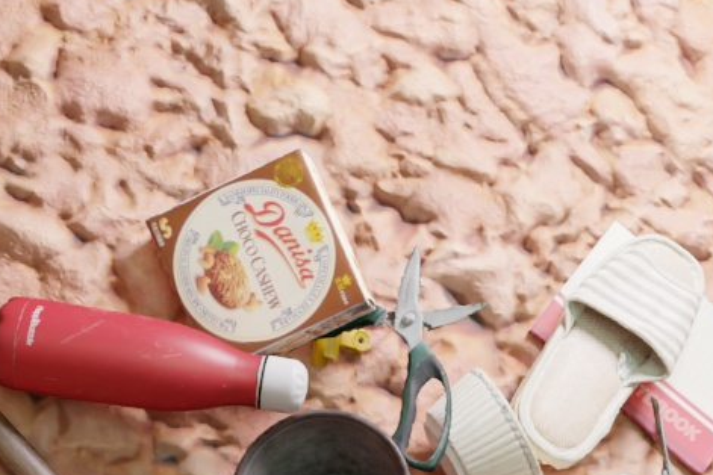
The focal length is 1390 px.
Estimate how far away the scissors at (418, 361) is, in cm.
114.8
